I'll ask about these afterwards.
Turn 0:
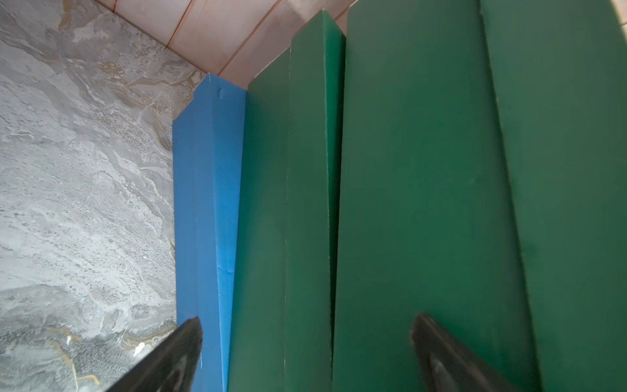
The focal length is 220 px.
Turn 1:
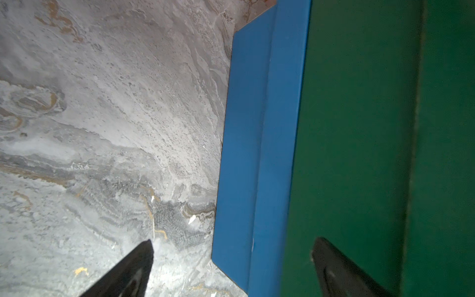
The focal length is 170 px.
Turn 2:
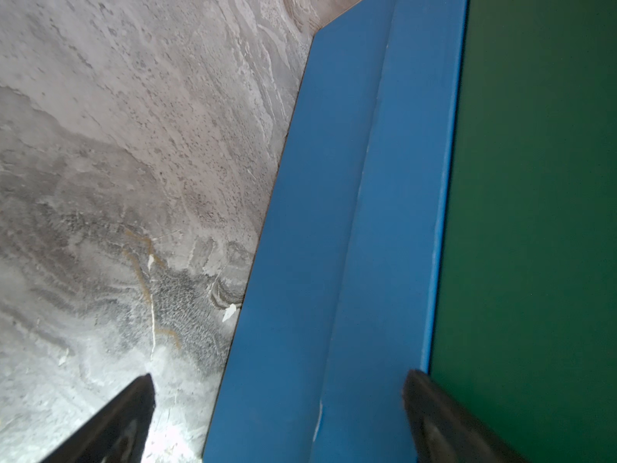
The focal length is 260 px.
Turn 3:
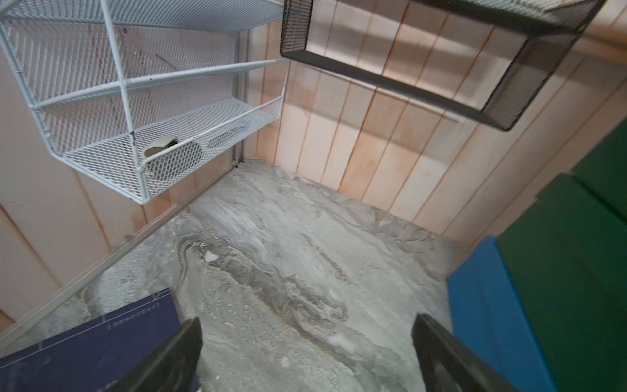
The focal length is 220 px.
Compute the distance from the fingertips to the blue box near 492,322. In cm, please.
The gap is 31.3 centimetres.
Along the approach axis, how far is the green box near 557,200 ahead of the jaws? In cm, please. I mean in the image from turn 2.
The green box near 557,200 is 2.3 centimetres ahead.
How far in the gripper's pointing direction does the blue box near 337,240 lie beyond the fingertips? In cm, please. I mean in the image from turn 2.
6.5 centimetres more.
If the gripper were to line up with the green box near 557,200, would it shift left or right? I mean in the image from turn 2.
Looks like right.
